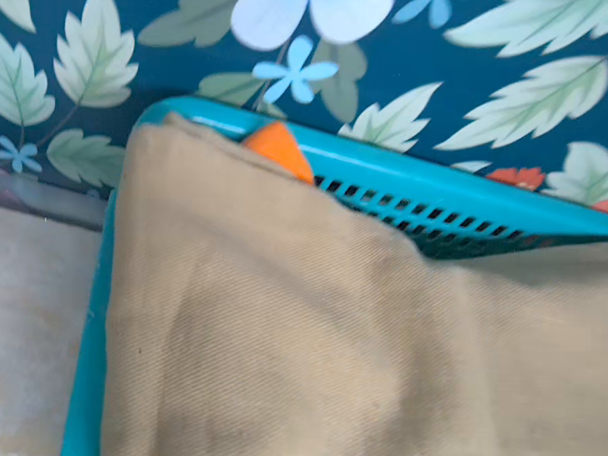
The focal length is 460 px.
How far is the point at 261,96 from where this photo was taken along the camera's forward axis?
0.259m

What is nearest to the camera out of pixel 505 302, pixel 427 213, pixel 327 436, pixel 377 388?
pixel 327 436

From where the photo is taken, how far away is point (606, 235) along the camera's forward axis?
1.072ft

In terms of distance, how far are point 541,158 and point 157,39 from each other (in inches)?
8.93

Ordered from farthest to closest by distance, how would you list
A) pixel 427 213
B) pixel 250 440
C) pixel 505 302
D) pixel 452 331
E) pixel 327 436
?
pixel 427 213 > pixel 505 302 > pixel 452 331 > pixel 327 436 > pixel 250 440

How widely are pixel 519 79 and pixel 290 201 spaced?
13.4cm

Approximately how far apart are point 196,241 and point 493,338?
13.5 centimetres

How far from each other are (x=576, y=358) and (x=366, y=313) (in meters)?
0.098

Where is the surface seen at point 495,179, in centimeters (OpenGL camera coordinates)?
(10.8, 2.6, -33.3)

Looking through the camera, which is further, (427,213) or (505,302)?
(427,213)

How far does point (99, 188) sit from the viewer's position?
30.5 cm

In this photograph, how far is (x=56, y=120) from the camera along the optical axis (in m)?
0.254

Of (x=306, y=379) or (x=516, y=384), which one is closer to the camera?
(x=306, y=379)

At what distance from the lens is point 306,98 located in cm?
26.3

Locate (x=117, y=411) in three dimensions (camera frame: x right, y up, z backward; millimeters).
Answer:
(-60, -57, -138)

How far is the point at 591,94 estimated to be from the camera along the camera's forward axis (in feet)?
0.934

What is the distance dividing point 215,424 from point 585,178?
0.278 meters

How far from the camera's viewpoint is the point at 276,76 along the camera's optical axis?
9.85 inches

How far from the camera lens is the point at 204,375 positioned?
0.153 metres

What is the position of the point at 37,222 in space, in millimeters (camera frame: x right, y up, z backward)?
(-173, 5, -268)

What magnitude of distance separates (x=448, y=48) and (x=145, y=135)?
0.149 meters

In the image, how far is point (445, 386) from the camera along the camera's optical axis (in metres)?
0.204

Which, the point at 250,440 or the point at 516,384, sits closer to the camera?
the point at 250,440
